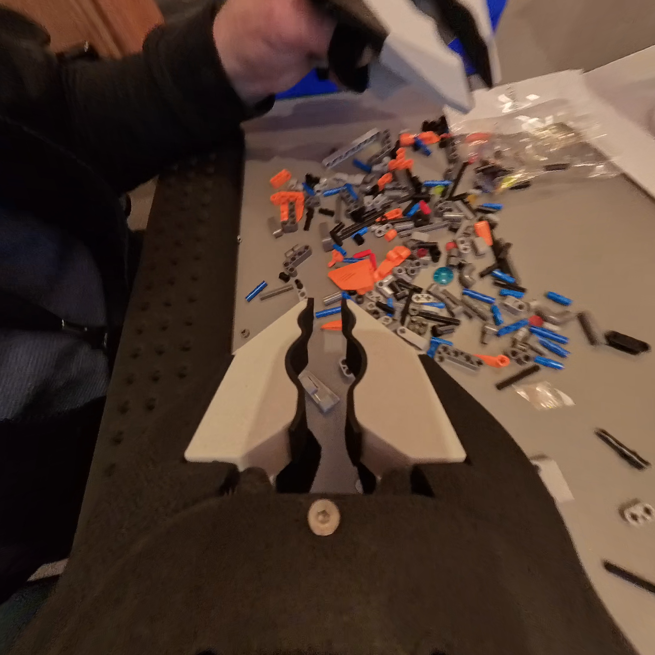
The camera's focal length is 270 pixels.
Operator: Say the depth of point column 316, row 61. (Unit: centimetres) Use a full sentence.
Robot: The range from the camera to point column 316, row 61 is 22cm.
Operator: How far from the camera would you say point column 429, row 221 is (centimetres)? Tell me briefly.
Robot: The camera depth at point column 429, row 221 is 25cm.
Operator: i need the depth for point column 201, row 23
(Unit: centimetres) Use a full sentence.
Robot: Seen from the camera, point column 201, row 23 lies at a depth of 22cm.
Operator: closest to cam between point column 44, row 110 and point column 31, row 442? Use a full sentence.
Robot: Of point column 44, row 110 and point column 31, row 442, the camera is closer to point column 31, row 442.
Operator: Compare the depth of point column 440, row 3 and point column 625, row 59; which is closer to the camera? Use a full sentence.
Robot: Between point column 440, row 3 and point column 625, row 59, the one more in the foreground is point column 440, row 3.
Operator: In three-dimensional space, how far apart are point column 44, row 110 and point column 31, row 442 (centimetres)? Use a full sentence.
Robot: Going straight from point column 44, row 110 to point column 31, row 442 covers 30cm.
